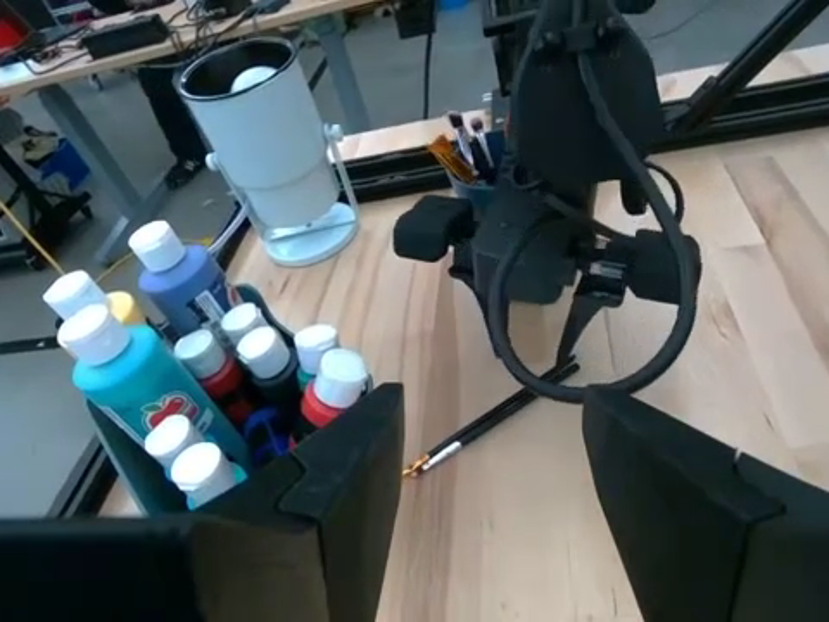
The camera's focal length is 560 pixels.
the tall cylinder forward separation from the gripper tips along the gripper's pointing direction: 411 millimetres
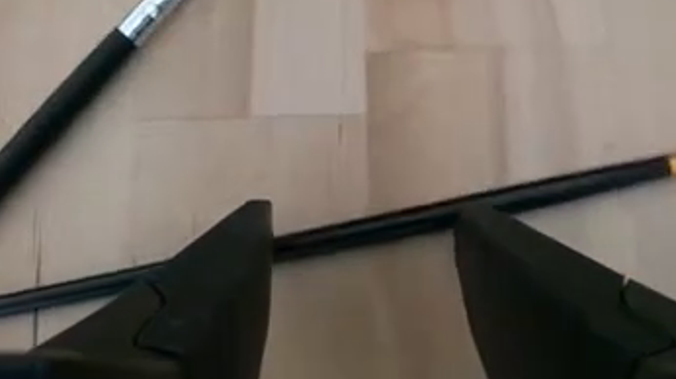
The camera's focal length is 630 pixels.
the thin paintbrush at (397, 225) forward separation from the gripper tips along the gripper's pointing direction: 6 millimetres
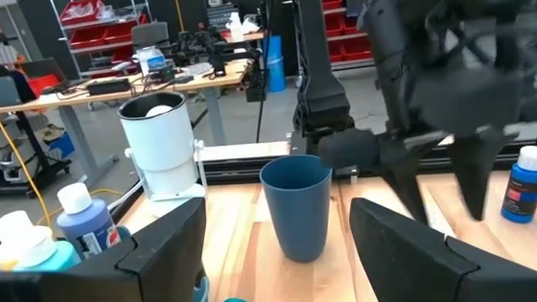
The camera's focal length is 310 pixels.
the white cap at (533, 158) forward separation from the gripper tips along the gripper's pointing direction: 256 millimetres
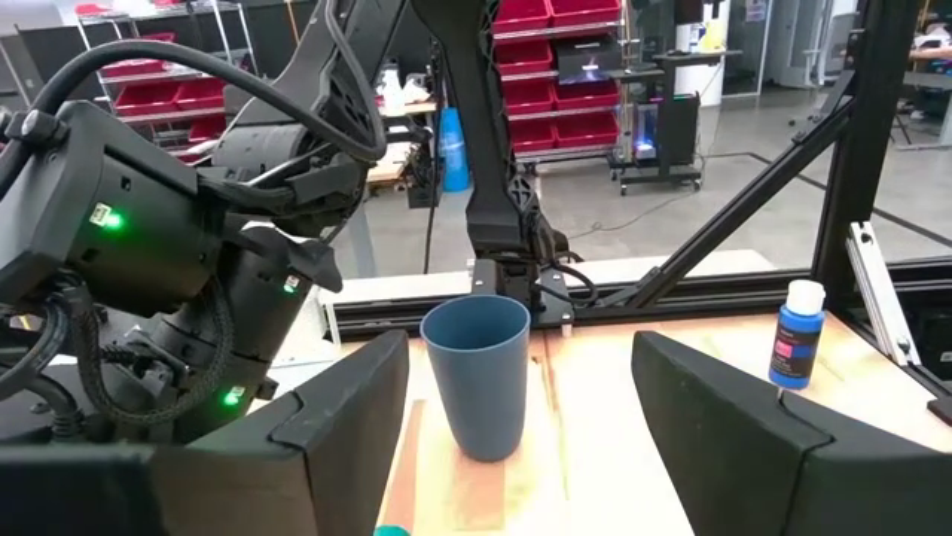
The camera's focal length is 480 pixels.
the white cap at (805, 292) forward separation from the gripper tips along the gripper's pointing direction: 290 millimetres
